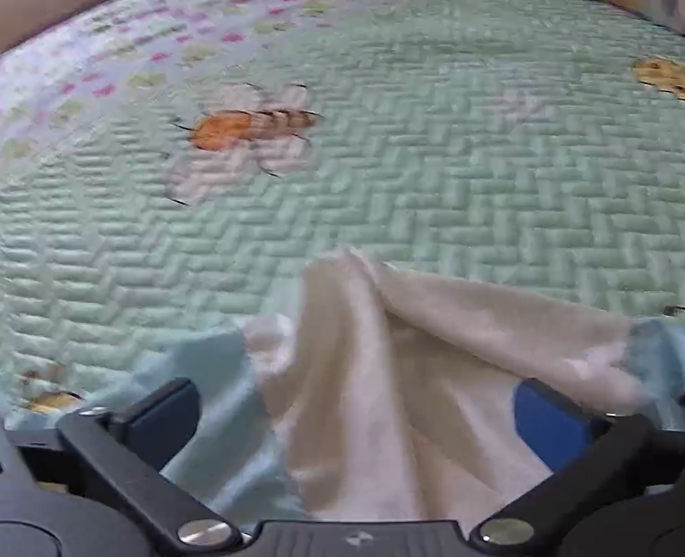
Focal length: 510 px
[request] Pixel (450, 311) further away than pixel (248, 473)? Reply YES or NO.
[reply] YES
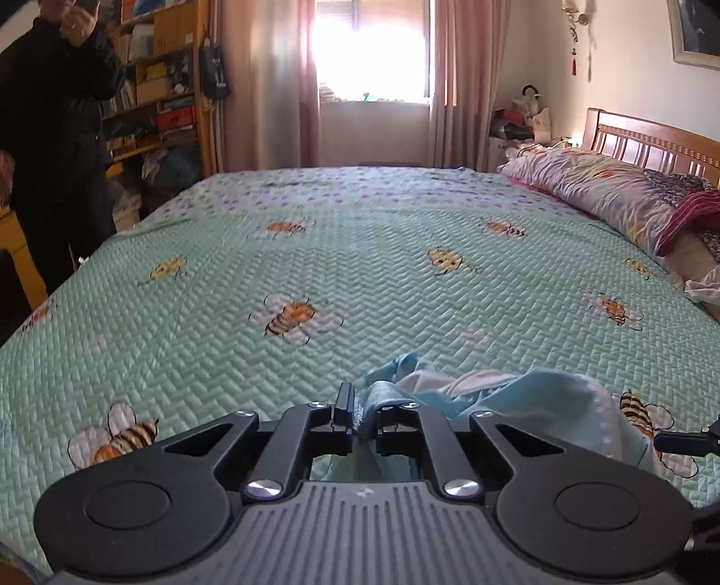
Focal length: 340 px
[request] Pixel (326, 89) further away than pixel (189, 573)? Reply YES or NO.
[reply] YES
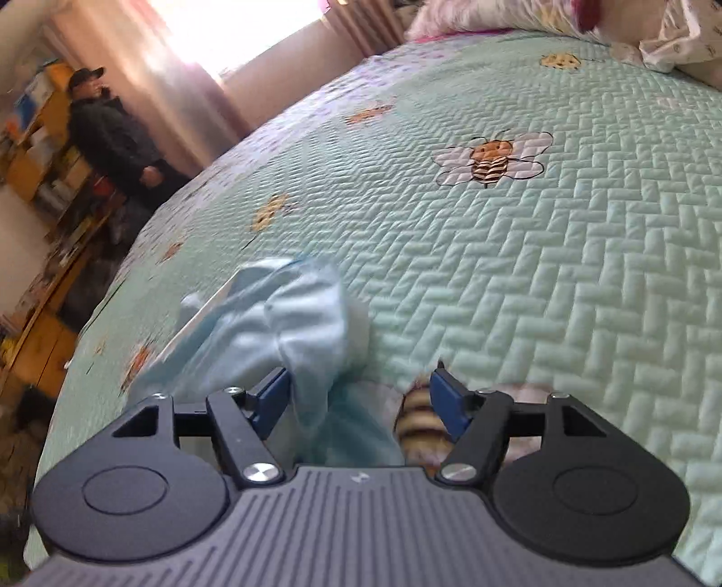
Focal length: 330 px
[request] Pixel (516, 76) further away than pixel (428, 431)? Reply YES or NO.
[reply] YES
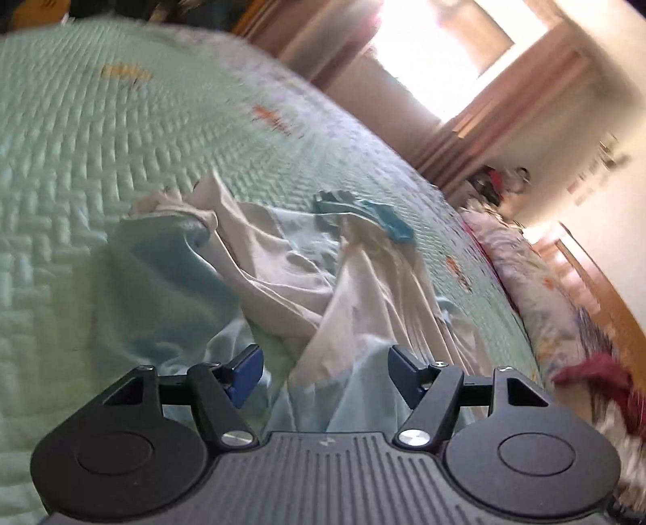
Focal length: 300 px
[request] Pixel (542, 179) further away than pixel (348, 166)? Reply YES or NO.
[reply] YES
